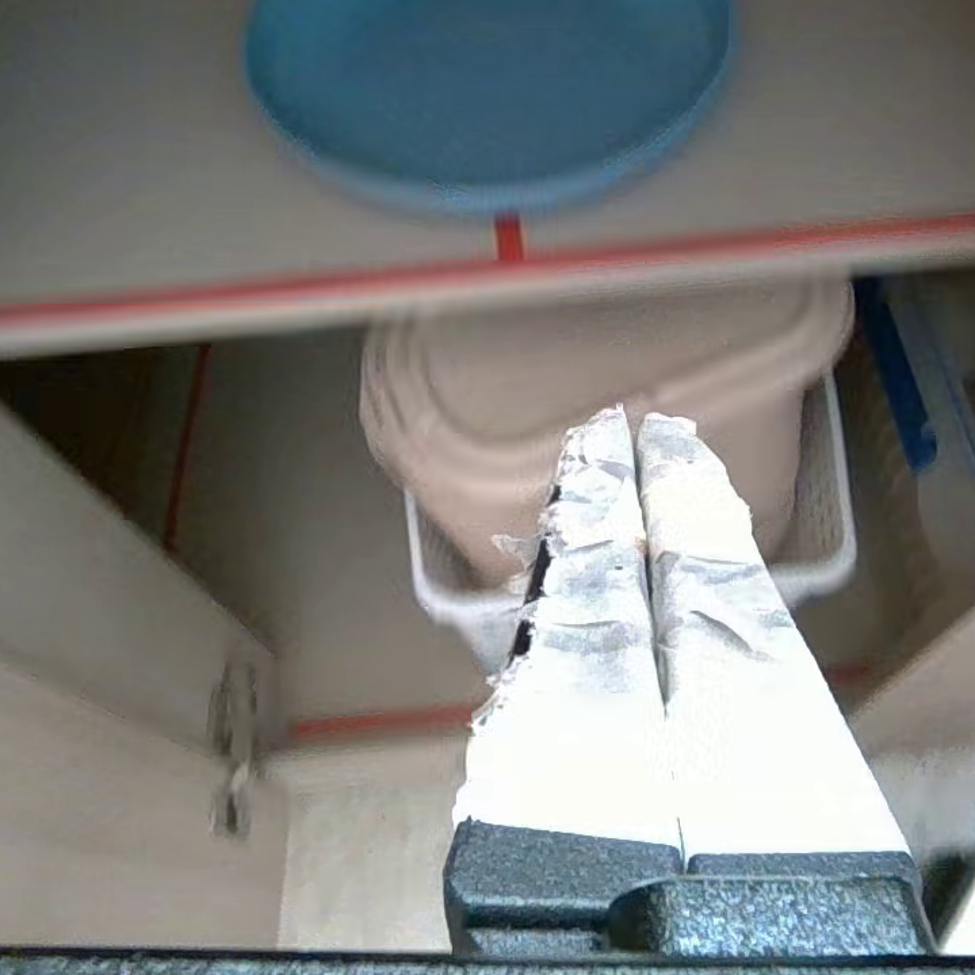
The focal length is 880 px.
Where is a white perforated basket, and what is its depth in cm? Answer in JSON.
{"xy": [829, 528], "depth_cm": 51.4}
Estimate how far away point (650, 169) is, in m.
0.351
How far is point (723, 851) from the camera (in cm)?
6.5
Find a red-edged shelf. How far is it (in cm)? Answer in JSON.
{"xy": [910, 163], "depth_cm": 35.2}
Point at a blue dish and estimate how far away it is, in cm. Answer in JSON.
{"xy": [490, 95], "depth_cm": 36.5}
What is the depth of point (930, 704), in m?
0.538
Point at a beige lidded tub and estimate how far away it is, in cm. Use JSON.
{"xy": [504, 408], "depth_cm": 41.8}
